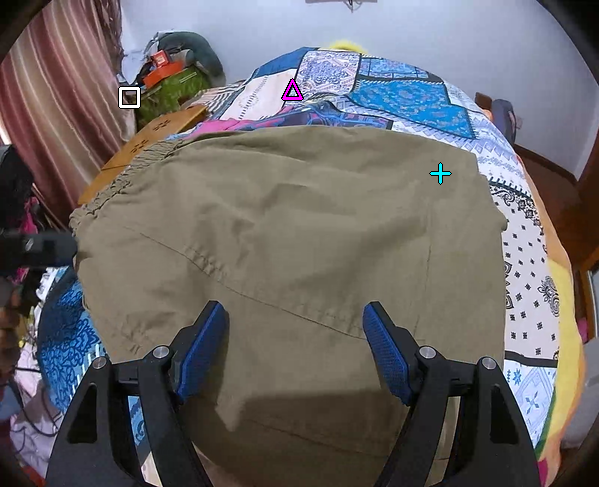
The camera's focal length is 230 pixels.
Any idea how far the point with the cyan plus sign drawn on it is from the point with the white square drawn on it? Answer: 190.5 centimeters
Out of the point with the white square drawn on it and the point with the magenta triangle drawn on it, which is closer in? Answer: the point with the magenta triangle drawn on it
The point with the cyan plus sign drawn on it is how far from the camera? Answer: 19.2 centimeters
